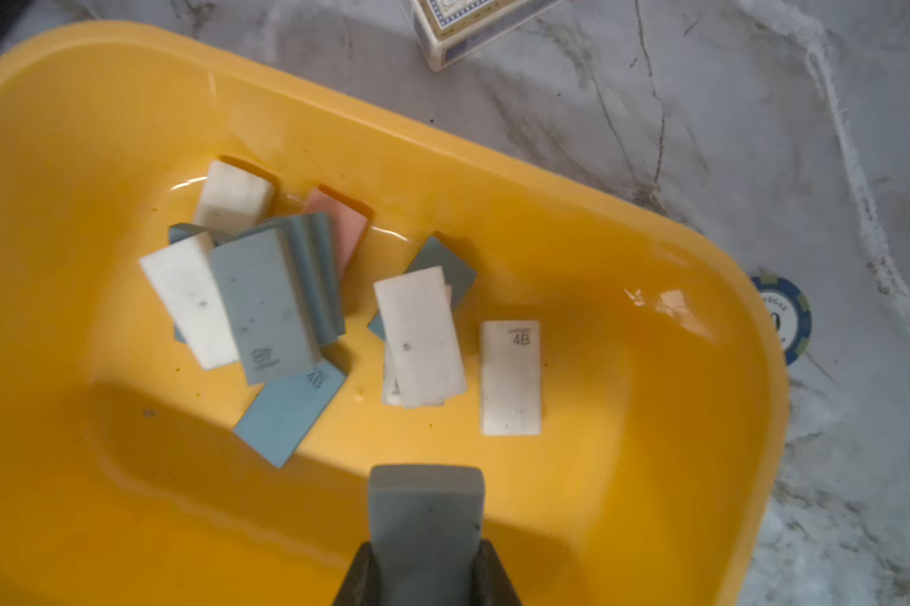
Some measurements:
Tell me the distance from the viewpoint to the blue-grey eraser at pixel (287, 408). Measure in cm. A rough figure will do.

16 centimetres

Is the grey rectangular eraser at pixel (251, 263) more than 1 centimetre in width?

yes

